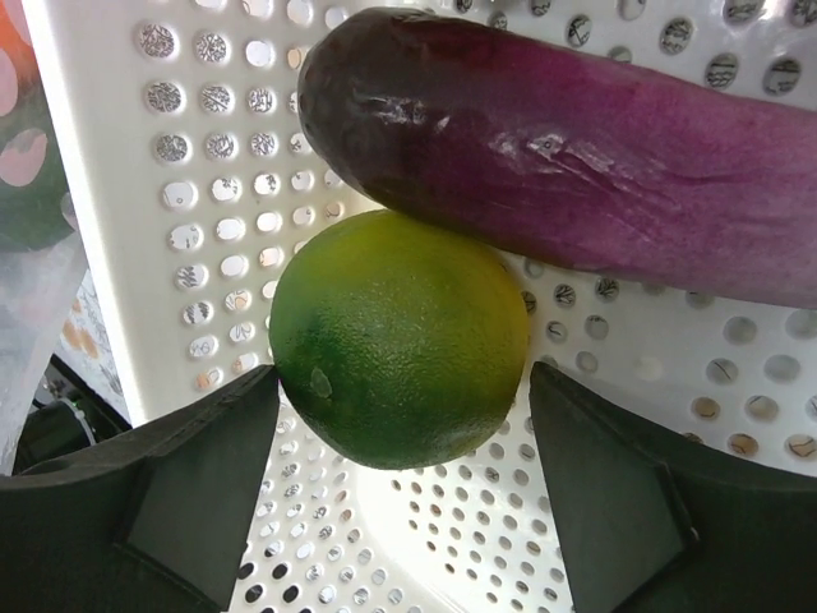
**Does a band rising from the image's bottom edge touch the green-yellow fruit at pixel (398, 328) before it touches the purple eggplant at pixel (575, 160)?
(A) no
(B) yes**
(B) yes

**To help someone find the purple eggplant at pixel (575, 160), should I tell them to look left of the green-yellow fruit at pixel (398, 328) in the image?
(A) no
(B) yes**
(A) no

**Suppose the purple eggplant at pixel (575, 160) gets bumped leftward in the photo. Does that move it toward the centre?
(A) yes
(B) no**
(A) yes

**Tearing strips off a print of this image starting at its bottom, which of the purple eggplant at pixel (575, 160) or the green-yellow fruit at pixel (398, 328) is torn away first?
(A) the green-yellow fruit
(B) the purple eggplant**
(A) the green-yellow fruit

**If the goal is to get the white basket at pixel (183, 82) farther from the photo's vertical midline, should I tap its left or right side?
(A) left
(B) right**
(B) right

